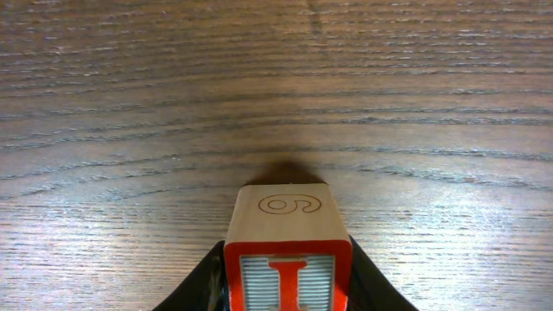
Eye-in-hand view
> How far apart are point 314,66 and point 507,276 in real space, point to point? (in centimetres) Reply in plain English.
Roughly 11.1 centimeters in a straight line.
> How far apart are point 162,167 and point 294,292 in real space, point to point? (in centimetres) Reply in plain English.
Roughly 5.6 centimeters in a straight line.
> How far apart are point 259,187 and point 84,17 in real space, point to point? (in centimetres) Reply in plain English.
Roughly 7.0 centimeters in a straight line.
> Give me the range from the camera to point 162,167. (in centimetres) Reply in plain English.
9.2 centimeters from the camera.
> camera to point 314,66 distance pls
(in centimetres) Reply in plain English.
I'd say 8.2 centimeters.
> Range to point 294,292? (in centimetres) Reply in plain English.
I'd estimate 7.2 centimeters.
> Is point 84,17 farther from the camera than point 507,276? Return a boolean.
false
